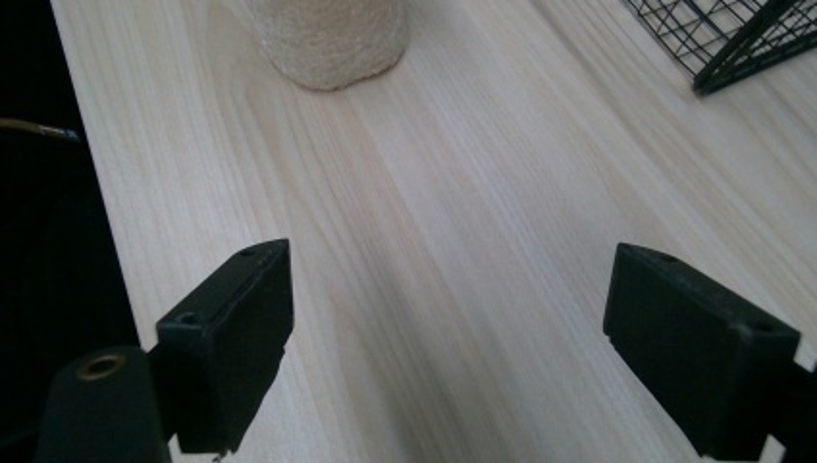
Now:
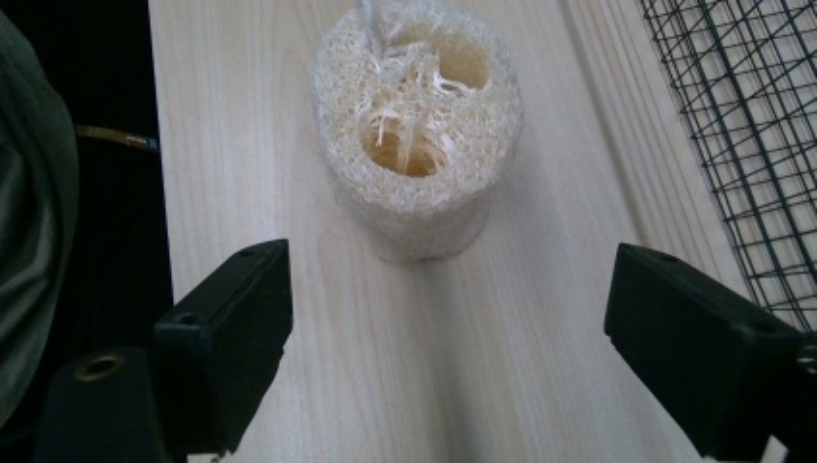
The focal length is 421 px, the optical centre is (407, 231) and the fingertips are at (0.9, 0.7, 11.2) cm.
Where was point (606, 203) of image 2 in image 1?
[518, 9]
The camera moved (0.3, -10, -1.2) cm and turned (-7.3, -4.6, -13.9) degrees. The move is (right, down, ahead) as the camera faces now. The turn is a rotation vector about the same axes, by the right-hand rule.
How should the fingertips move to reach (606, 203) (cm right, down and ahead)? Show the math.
In image 1: (518, 9)
Lens distortion: small
Without the rotation = (518, 9) rotated by (7.3, 4.6, 13.9) degrees = (628, -30)
Disparity in y = -30 − 203 = -233 px
Pixels from centre = -30 − 231 = -261 px
Depth = (focal length × move down − pixels from centre × move ahead) / disparity = (421 × (-10) − (-261) × (-1.2)) / (-233) = (-4210 − 313.2) / (-233) = -4523.2 / (-233) = 19.4 cm
Right of the camera = (x − centre x) × depth / focal length = (606 − 407) × 19.4 / 421 = 9.2 cm
Down from the camera = (y − centre y) × depth / focal length = (203 − 231) × 19.4 / 421 = -1.3 cm
Offset = (right, down, depth) − fingertips = (9.2, -1.3, 19.4) − (0.9, 0.7, 11.2) = (8.3, -2.0, 8.2) cm
Would the fingertips close on that exact spot? no
